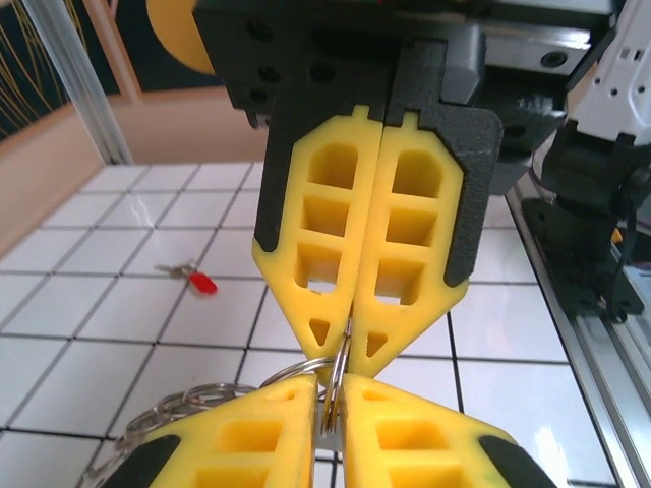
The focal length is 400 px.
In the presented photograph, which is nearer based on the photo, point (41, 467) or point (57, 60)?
point (41, 467)

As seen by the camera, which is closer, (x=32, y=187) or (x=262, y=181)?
(x=262, y=181)

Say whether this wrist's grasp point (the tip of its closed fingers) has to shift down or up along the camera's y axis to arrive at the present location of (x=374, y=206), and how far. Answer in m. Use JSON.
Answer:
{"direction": "up", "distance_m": 0.043}

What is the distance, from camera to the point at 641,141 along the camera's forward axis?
338mm

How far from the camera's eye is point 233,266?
19.73 inches

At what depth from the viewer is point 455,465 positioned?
5.9 cm

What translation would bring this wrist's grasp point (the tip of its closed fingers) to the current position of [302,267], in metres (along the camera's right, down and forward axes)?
(-0.007, -0.029, 0.008)

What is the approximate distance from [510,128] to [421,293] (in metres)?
0.064

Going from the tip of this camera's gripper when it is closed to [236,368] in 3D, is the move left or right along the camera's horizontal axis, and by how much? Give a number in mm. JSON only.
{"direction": "left", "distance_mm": 85}

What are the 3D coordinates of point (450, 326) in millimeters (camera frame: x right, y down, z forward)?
(125, 80, 398)

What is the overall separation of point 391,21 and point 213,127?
0.739 m

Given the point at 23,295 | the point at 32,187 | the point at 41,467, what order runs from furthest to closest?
the point at 32,187, the point at 23,295, the point at 41,467

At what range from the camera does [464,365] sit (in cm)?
36.3

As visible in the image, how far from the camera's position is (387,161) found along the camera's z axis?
9.2 centimetres

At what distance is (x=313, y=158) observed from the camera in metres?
0.094

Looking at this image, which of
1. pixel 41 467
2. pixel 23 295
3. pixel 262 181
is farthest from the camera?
pixel 23 295

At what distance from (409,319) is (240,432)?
44 mm

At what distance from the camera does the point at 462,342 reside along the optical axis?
1.256 ft

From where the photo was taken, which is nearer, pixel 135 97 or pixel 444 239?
pixel 444 239

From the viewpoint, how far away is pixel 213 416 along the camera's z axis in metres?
0.072

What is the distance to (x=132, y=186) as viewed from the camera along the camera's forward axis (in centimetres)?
69.1

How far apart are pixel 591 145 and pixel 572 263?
134mm

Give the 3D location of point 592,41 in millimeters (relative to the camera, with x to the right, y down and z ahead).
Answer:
(66, -51, 98)

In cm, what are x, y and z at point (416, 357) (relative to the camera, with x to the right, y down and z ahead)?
(8.7, 10.4, 37.5)

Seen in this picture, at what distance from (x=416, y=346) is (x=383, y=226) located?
31.8cm

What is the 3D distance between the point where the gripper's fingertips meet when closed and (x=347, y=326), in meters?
0.016

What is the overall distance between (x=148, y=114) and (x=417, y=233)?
2.657ft
